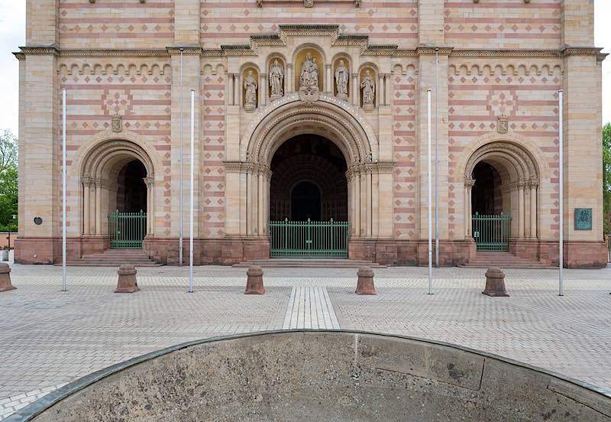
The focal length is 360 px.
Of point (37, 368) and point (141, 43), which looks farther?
point (141, 43)

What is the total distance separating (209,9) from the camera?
19000mm

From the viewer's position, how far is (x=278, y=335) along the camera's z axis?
2746 mm

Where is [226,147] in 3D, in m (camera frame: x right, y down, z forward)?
(-4.11, -3.28, 18.92)

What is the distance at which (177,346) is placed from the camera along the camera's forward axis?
2.43 m

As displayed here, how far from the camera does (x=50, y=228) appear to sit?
18438mm

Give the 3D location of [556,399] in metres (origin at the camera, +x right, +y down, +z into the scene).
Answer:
(1.42, 1.07, 2.07)

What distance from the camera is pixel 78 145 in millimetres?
19031

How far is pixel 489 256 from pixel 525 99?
27.4 feet

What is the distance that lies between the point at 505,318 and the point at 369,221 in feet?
35.9

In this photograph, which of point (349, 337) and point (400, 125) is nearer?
point (349, 337)

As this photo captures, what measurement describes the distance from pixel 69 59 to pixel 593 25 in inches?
1064

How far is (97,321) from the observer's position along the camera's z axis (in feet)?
25.9

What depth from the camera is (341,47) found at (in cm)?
1892

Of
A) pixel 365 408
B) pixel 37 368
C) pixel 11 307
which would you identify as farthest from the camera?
pixel 11 307

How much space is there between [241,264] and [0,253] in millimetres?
23381

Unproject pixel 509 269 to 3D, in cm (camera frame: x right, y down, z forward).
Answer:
(990, 283, 1762)

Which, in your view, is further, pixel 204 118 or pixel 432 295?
pixel 204 118

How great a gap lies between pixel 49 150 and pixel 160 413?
20902mm

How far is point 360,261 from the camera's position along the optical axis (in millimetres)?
18344

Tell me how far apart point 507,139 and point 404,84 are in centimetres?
600

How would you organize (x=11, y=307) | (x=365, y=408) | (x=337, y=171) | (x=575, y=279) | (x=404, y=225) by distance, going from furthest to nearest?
(x=337, y=171) → (x=404, y=225) → (x=575, y=279) → (x=11, y=307) → (x=365, y=408)

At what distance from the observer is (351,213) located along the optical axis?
20.3 m
